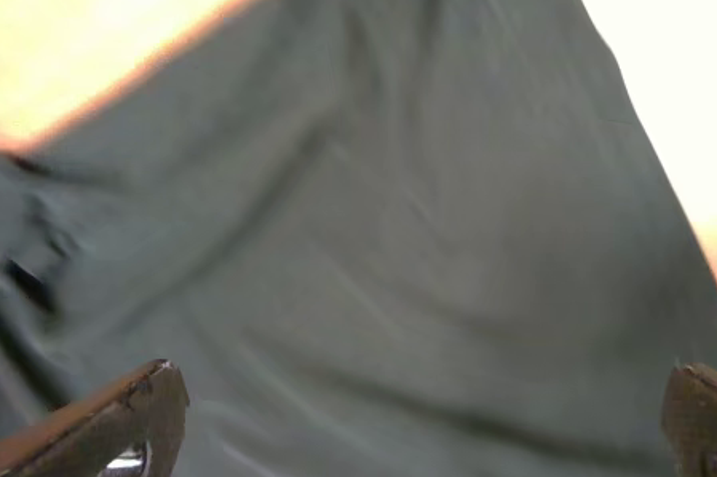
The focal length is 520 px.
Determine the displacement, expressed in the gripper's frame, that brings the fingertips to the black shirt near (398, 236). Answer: Left by 0.6 inches, down by 2.5 inches, forward by 6.9 inches
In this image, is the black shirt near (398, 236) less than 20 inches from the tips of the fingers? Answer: Yes
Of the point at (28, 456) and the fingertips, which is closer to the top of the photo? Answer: The fingertips
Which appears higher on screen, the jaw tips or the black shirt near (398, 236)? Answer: The black shirt near (398, 236)
